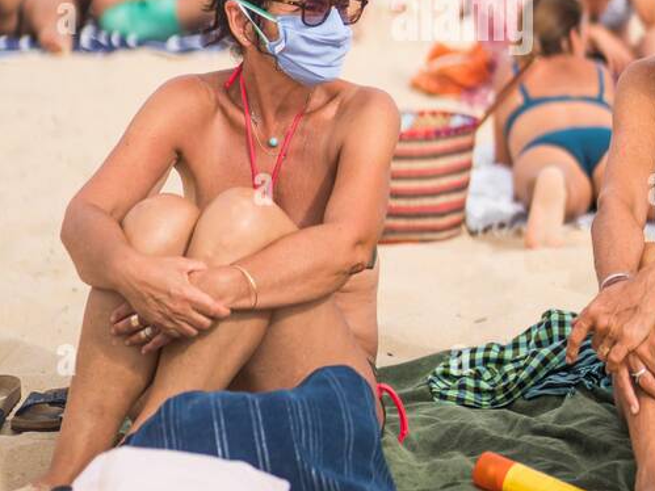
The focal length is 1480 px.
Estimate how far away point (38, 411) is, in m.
3.62
